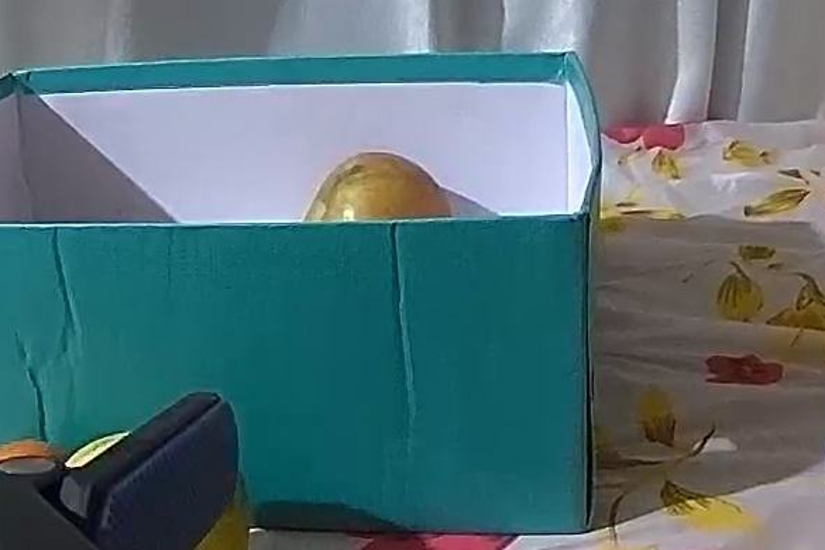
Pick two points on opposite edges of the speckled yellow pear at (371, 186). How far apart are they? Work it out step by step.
Real span ≈ 5.3 cm
Edge pixels: (319, 186), (439, 186)
Apparent span = 439 - 319 = 120 px
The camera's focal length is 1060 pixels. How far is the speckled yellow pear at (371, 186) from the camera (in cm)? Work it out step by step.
Distance = focal length * real span / apparent span = 1060 * 5.3 / 120 = 46.8 cm
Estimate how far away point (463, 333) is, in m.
0.299
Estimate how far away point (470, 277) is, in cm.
29.3
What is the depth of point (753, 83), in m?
0.697
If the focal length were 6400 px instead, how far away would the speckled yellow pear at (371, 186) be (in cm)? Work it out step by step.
Distance = focal length * real span / apparent span = 6400 * 5.3 / 120 = 282.7 cm
